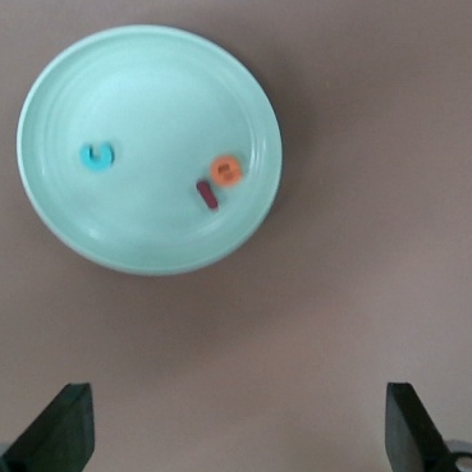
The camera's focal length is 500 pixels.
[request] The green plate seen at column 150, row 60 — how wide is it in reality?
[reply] Roughly 197mm.
